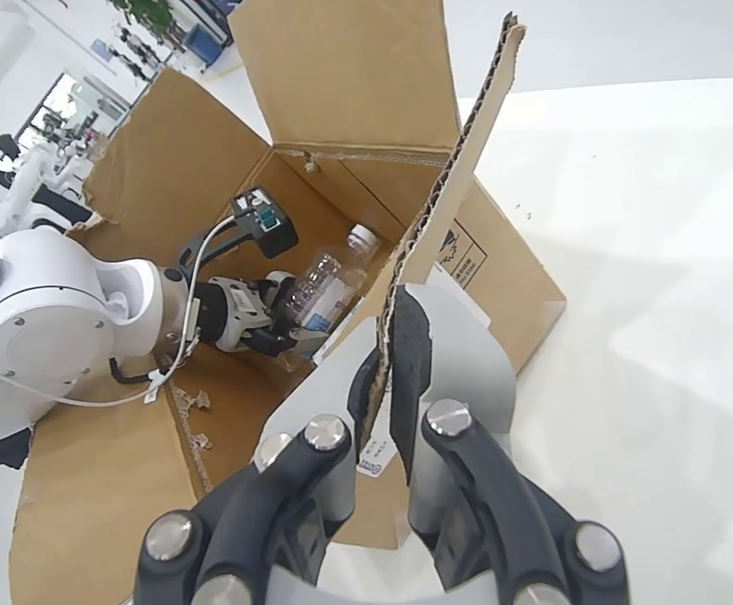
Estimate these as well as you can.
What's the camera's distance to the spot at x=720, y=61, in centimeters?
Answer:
100.6 centimeters
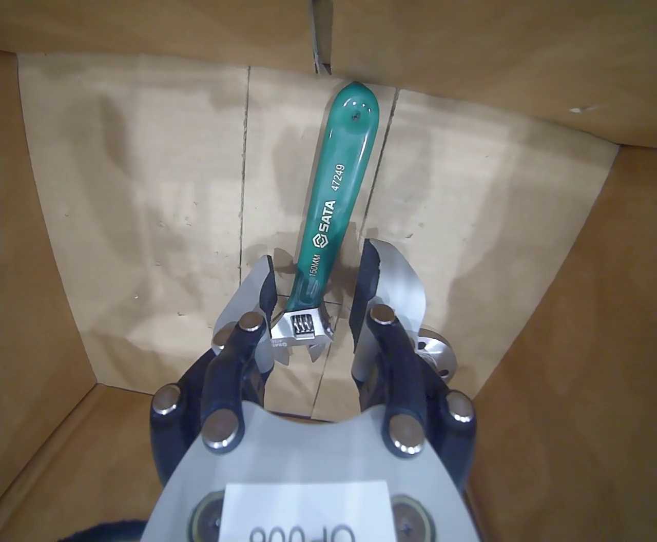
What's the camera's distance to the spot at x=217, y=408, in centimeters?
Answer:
6.2 centimeters
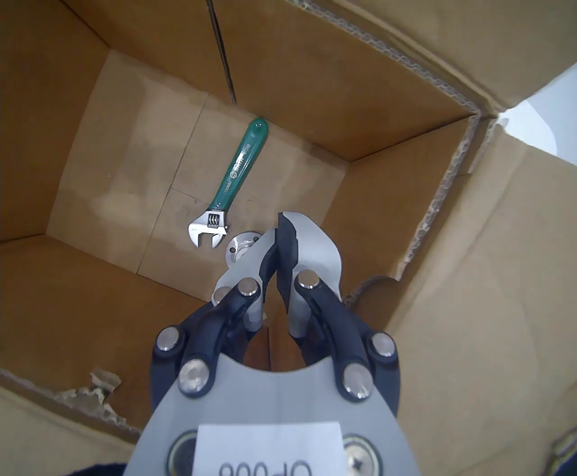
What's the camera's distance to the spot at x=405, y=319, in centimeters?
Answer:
9.6 centimeters
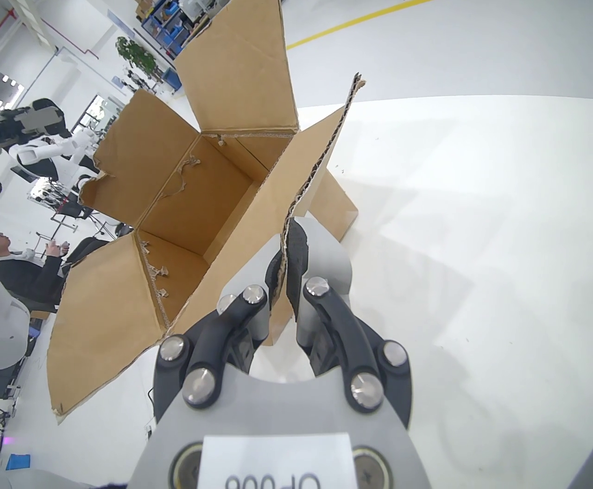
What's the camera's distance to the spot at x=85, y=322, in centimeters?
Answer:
25.0 centimeters
